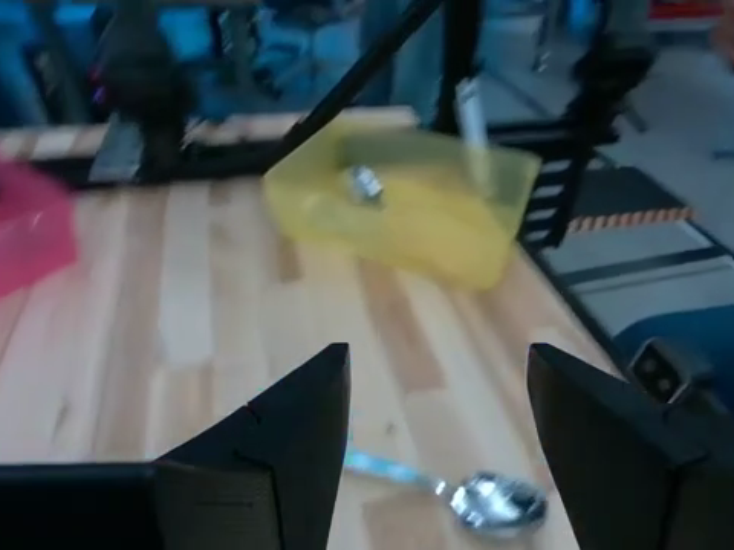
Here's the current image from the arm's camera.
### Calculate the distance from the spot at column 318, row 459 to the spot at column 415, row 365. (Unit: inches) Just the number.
12.9

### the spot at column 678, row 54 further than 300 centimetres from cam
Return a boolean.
true

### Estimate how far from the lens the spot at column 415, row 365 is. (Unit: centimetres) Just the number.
39.9

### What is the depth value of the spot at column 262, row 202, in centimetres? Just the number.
58.5

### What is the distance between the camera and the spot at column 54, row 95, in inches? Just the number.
83.1

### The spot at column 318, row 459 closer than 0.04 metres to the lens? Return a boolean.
false

